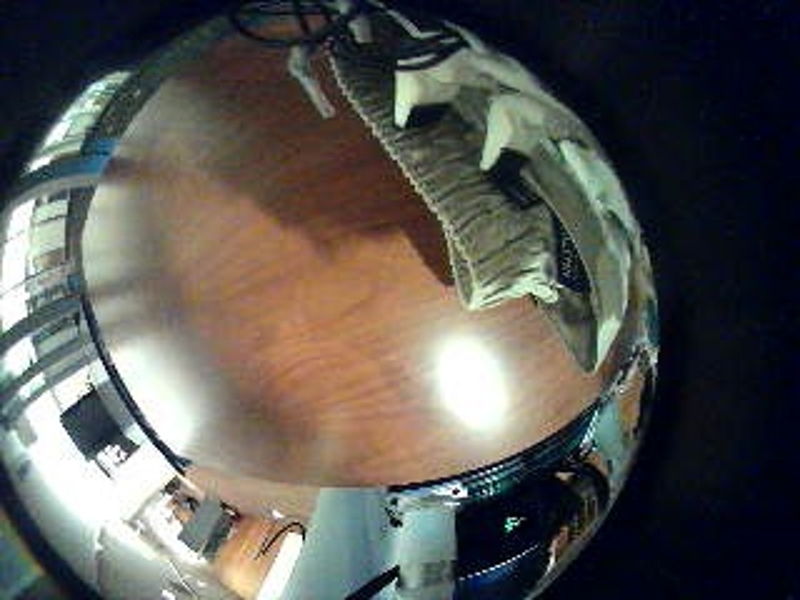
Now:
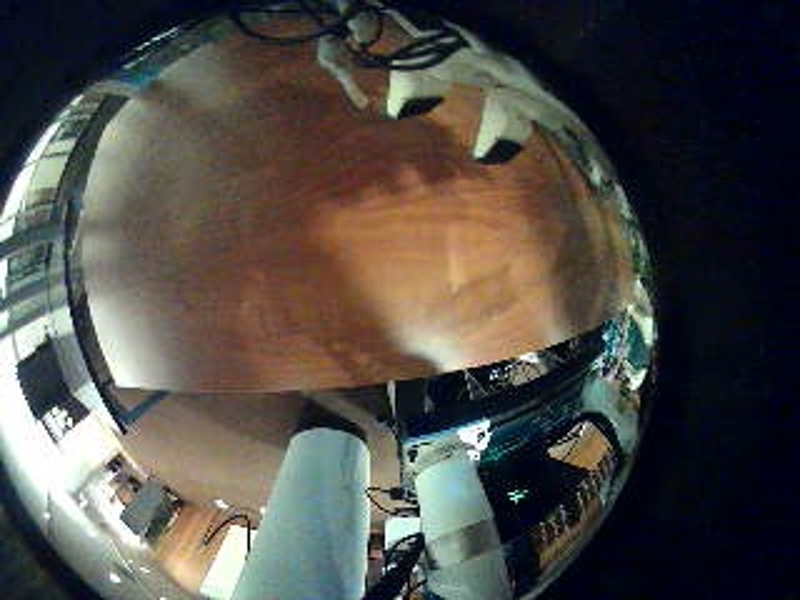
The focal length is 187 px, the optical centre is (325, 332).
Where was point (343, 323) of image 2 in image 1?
[296, 464]
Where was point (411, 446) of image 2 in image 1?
[392, 498]
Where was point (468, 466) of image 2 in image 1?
[442, 514]
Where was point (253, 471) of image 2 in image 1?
[302, 483]
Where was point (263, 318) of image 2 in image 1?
[253, 455]
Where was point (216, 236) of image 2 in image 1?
[209, 413]
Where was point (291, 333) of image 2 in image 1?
[270, 463]
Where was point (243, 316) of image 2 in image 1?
[242, 451]
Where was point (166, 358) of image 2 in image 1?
[207, 455]
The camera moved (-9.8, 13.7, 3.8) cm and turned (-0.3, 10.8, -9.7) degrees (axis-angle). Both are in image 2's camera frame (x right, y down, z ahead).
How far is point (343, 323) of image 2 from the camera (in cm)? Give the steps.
In image 1: (296, 464)
Lens distortion: too large to triangulate
Depth by eye ≈ 12.6 cm
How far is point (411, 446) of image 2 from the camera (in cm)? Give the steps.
In image 1: (392, 498)
Lens distortion: too large to triangulate
Depth by eye ≈ 21.2 cm
